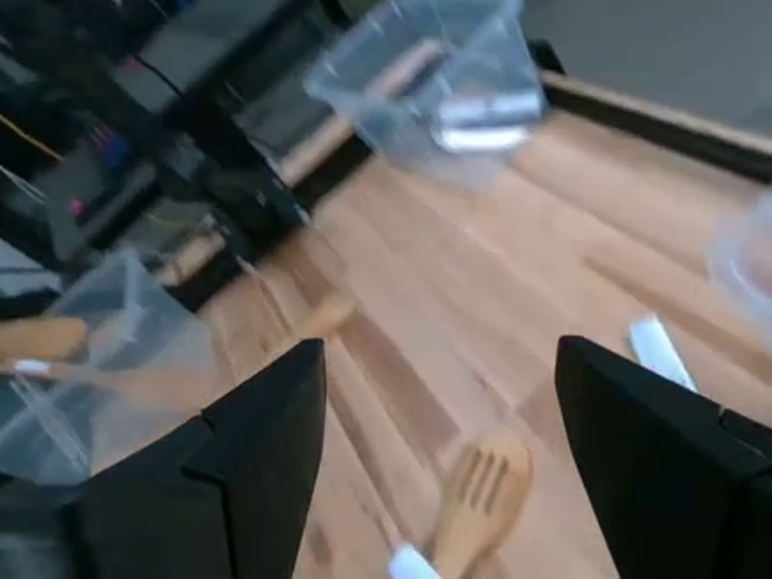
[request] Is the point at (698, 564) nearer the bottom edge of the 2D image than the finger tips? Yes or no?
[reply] Yes.
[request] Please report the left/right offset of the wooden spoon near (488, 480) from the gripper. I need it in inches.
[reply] 2.3 in to the right, more or less.
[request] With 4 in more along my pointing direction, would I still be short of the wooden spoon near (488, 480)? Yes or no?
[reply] Yes
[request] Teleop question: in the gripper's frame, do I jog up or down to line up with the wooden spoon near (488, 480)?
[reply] Go down.
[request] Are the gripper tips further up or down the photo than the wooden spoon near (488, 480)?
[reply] In the photo, the gripper tips appear further up.
